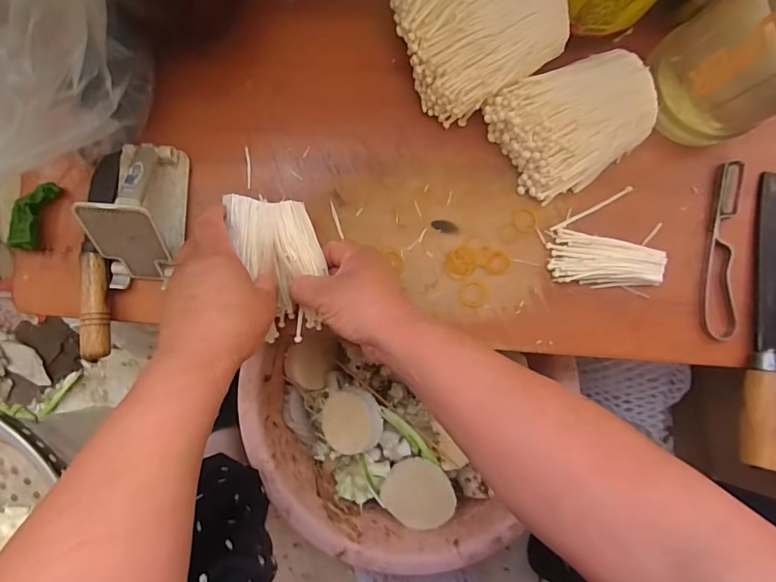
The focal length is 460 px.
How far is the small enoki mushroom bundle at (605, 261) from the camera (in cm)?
42.1
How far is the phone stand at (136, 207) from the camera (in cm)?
39.9
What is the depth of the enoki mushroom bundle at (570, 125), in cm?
40.6
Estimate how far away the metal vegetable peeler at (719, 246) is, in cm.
42.4
